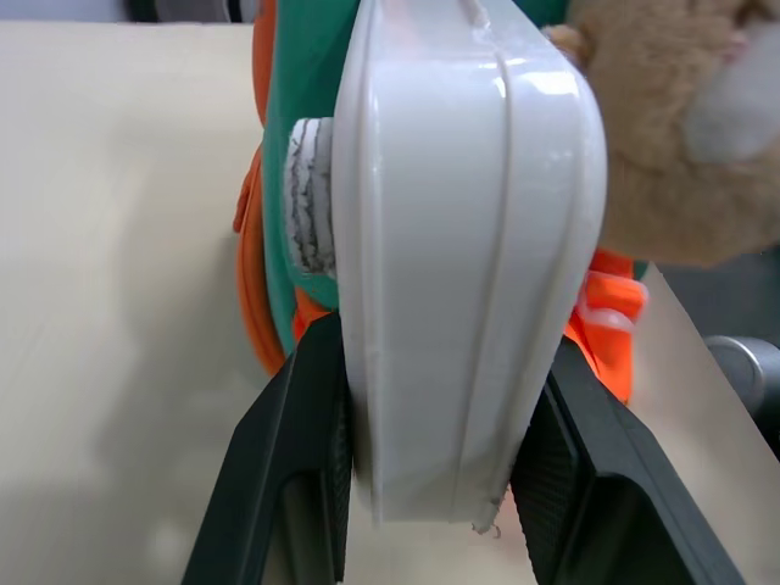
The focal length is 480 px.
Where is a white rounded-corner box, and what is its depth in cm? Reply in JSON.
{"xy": [469, 167], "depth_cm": 5.3}
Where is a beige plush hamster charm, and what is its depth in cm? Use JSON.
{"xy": [680, 72], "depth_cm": 9.5}
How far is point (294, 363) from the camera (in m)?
0.069
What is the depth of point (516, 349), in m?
0.059
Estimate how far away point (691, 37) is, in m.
0.094
